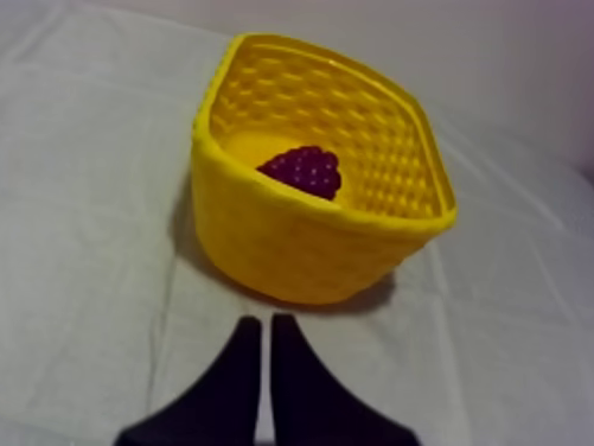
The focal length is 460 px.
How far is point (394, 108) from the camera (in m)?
0.403
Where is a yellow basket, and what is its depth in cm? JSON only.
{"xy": [324, 243], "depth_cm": 26.2}
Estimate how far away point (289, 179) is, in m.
0.360
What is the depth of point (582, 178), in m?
0.723
